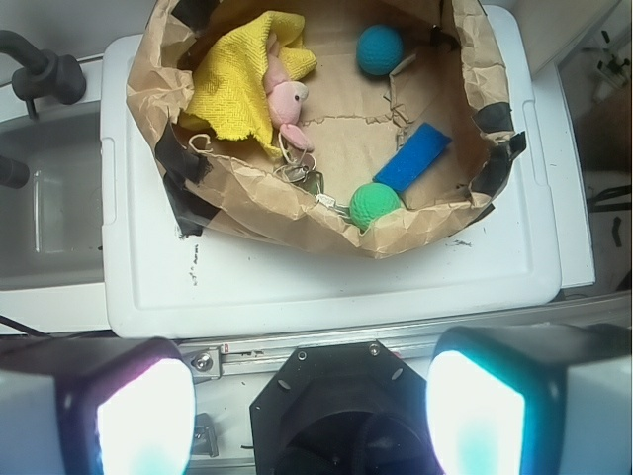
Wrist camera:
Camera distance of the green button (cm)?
not in this picture
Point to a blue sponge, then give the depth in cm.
<411, 157>, 27.5 cm
